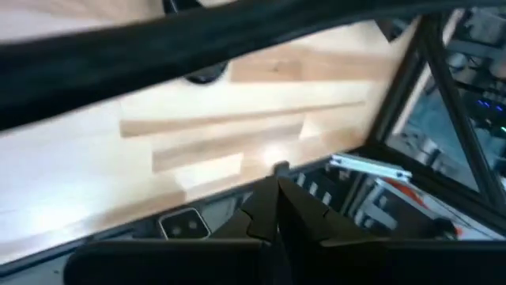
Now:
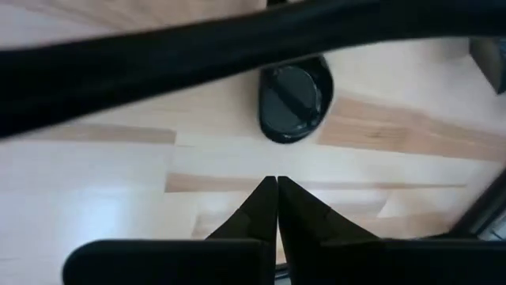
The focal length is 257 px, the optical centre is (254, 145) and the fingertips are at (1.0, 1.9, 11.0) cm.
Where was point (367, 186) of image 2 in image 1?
[283, 112]
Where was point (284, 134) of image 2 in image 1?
[200, 76]
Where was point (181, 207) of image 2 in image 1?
[137, 149]
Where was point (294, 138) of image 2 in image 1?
[209, 79]
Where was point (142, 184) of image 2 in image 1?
[98, 133]
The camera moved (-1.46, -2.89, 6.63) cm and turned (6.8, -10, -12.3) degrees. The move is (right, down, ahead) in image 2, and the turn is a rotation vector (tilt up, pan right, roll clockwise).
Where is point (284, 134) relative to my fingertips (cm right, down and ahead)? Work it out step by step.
In image 1: (200, 76)
Lens distortion: small
Corrected for the turn = (200, 76) rotated by (-6.8, 10, 12.3) degrees = (258, 104)
Shift in y = 104 - 134 = -30 px
Pixels from centre = 104 - 145 = -41 px
Depth = (focal length * move down - pixels from centre * move ahead) / shift = (257 * (-2.89) - (-41) * 6.63) / (-30) = (-742.73 - (-271.83)) / (-30) = -470.9 / (-30) = 15.7 cm
Right of the camera = (x - centre x) * depth / focal length = (284 - 254) * 15.7 / 257 = 1.8 cm
Down from the camera = (y - centre y) * depth / focal length = (134 - 145) * 15.7 / 257 = -0.7 cm
From the fingertips = (right, down, depth) - fingertips = (1.8, -0.7, 15.7) - (1.0, 1.9, 11.0) = (0.8, -2.6, 4.7) cm
Between the fingers? no
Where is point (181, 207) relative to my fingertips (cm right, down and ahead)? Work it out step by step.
In image 1: (137, 149)
Lens distortion: small
Corrected for the turn = (137, 149) rotated by (-6.8, 10, 12.3) degrees = (186, 159)
Shift in y = 159 - 207 = -48 px
Pixels from centre = 159 - 145 = 14 px
Depth = (focal length * move down - pixels from centre * move ahead) / shift = (257 * (-2.89) - 14 * 6.63) / (-48) = (-742.73 - 92.82) / (-48) = -835.55 / (-48) = 17.4 cm
Right of the camera = (x - centre x) * depth / focal length = (181 - 254) * 17.4 / 257 = -4.9 cm
Down from the camera = (y - centre y) * depth / focal length = (207 - 145) * 17.4 / 257 = 4.2 cm
From the fingertips = (right, down, depth) - fingertips = (-4.9, 4.2, 17.4) - (1.0, 1.9, 11.0) = (-5.9, 2.3, 6.4) cm
Between the fingers? no
